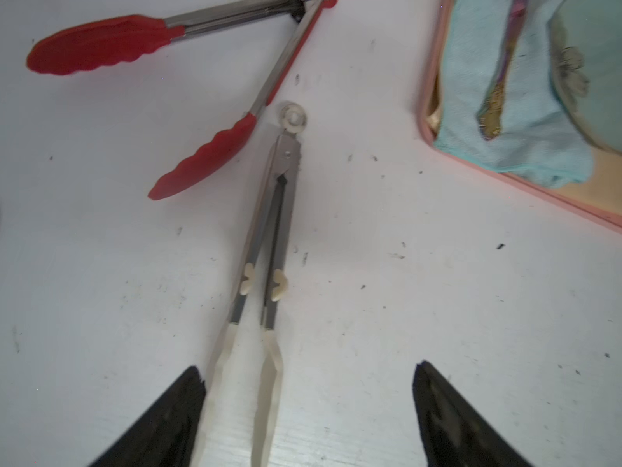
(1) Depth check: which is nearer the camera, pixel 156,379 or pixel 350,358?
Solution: pixel 156,379
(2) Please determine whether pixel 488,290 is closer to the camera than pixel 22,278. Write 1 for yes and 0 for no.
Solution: 0
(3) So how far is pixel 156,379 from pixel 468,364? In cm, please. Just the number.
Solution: 25.4
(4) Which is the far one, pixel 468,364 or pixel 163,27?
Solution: pixel 468,364
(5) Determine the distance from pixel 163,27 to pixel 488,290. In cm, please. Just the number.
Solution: 34.9
